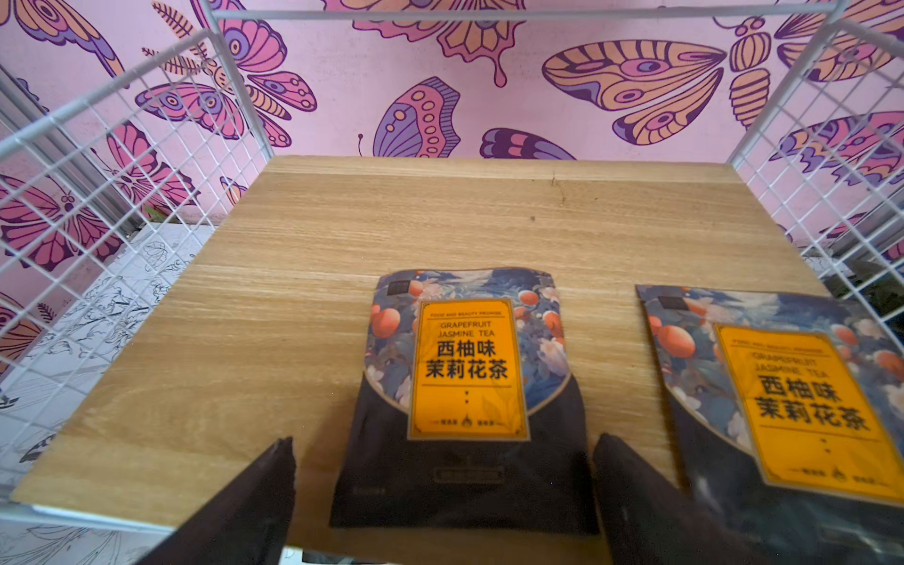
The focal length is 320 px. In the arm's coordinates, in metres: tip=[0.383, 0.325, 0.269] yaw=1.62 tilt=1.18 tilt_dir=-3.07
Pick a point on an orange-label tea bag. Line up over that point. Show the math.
Orange-label tea bag: at (467, 366)
Spot straight below the gripper: (445, 458)
Offset right in the image ≈ 0.007 m
Offset up in the image ≈ 0.028 m
Image right, in the arm's axes = (cos(yaw), sin(yaw)) = (cos(1.62), sin(1.62)) = (-0.049, 0.999)
Image up, in the arm's axes = (-sin(yaw), cos(yaw)) = (-0.999, -0.049)
Move = offset right × image right + offset up × image up = 0.007 × (-0.049, 0.999) + 0.028 × (-0.999, -0.049) = (-0.028, 0.006) m
New position = tip + move = (0.383, 0.325) + (-0.028, 0.006) = (0.355, 0.331) m
Length of the move = √((-0.028)² + 0.006²) = 0.029 m
Already lined up (within 0.02 m)? 0.029 ≥ 0.02, so no
